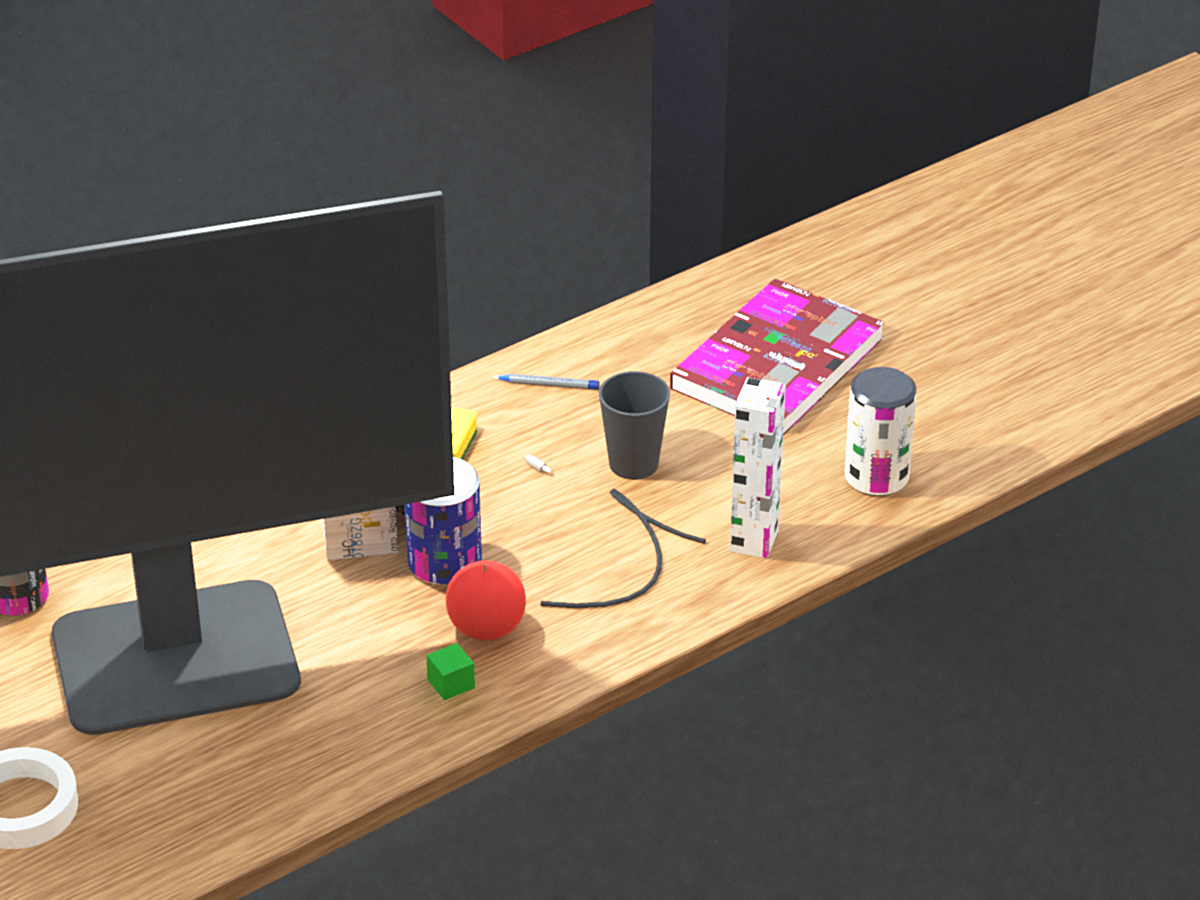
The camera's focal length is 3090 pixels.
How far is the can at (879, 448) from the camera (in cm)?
323.5
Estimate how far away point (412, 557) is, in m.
3.035
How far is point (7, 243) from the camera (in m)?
4.938
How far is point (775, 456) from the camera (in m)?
3.009
